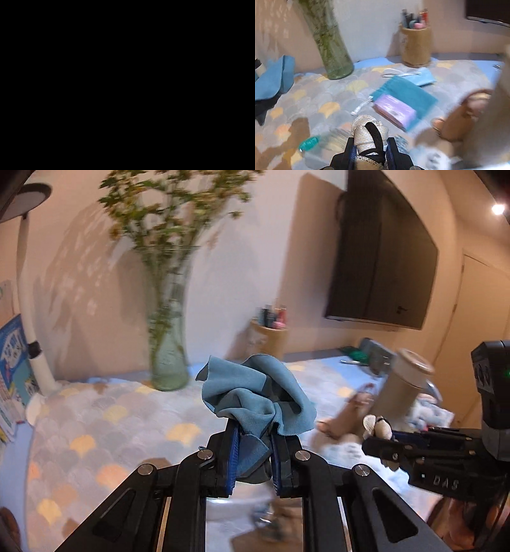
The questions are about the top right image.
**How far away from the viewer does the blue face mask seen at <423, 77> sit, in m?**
Maybe 0.329 m.

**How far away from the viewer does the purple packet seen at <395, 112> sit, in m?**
Maybe 0.277 m.

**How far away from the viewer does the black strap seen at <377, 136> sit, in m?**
Maybe 0.117 m.

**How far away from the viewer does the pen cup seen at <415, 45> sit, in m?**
Maybe 0.343 m.

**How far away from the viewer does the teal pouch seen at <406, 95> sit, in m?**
Maybe 0.307 m.

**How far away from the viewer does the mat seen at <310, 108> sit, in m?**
Maybe 0.364 m.

